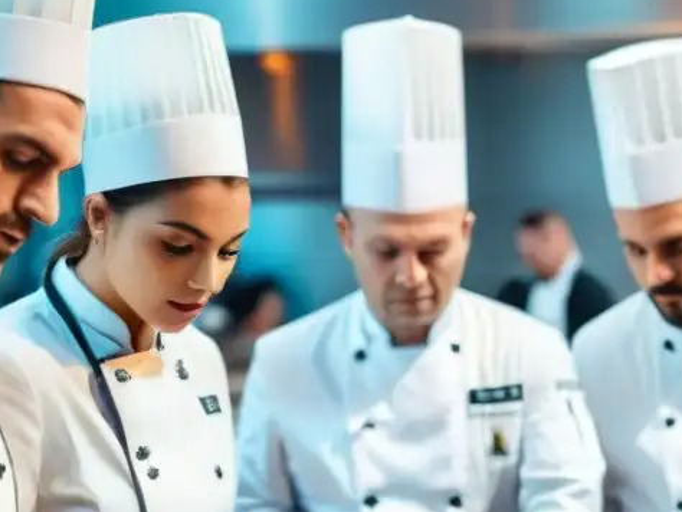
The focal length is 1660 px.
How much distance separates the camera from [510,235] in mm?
4719

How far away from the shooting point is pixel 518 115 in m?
4.63

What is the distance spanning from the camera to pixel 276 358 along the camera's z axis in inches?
121

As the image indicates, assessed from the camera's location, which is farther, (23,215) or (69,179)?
(69,179)

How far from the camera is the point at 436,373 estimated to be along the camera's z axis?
297cm

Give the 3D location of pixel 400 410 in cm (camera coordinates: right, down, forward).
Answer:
(11, 28, 297)

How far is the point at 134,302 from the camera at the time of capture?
2.30 metres

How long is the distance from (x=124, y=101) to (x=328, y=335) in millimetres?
830

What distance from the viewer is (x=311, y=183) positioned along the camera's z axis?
4582 millimetres

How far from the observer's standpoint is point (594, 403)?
10.3 feet

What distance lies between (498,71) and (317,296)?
2.69ft

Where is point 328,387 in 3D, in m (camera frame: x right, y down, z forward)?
(-0.02, 0.24, 3.03)

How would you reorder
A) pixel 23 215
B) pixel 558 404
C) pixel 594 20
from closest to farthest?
pixel 23 215, pixel 558 404, pixel 594 20

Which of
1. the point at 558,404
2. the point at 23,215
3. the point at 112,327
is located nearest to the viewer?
the point at 23,215

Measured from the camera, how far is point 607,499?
3135 mm

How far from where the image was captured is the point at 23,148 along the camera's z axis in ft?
6.08

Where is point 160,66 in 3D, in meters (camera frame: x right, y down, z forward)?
(-0.26, -0.28, 2.44)

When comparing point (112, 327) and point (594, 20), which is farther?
point (594, 20)

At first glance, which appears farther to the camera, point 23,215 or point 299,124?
point 299,124

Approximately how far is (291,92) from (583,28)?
797 mm

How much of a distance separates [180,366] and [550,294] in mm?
2390

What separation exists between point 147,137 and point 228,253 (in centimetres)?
20

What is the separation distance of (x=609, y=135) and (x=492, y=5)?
147cm
